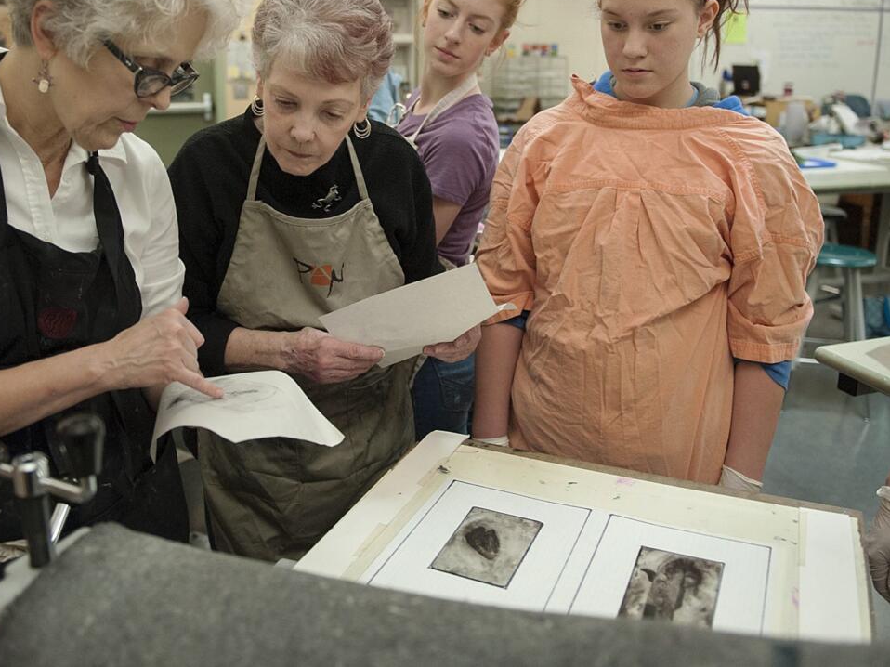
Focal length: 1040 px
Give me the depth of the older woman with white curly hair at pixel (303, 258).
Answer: approx. 1.52m
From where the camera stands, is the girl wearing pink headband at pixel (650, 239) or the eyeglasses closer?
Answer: the eyeglasses
